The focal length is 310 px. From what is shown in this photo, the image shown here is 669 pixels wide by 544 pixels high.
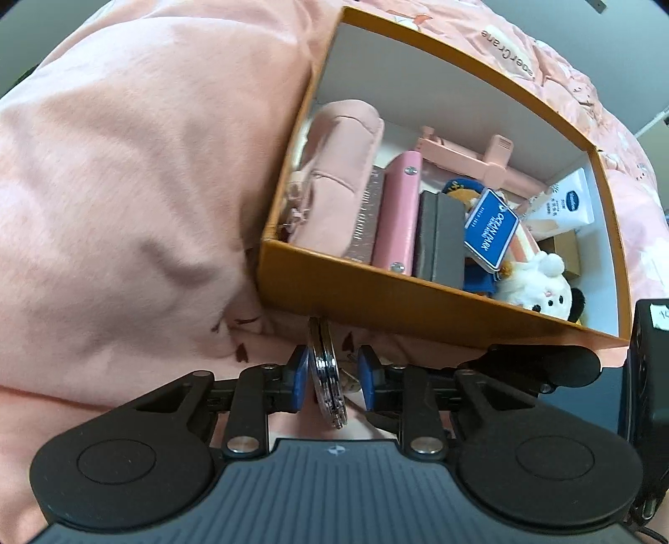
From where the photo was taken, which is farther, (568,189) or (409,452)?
(568,189)

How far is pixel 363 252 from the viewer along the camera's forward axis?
0.178 meters

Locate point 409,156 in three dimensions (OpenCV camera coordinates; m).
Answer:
(0.047, -0.079, 0.184)

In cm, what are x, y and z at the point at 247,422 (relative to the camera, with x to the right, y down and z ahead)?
(-2.1, 3.3, 6.5)

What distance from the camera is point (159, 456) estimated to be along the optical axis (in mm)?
47

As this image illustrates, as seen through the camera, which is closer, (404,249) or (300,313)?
(404,249)

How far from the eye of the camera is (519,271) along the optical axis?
215 millimetres

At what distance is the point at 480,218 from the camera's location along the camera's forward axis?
20.4 centimetres

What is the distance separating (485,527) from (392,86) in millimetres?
297

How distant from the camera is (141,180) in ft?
0.307

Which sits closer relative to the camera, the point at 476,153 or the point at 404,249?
the point at 404,249

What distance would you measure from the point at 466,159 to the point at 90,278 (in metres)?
0.290

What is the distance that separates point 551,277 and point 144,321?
0.269 m

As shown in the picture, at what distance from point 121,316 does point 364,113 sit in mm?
158

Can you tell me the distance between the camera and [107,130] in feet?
0.271

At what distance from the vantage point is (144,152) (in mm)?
94

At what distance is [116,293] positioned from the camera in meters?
0.089
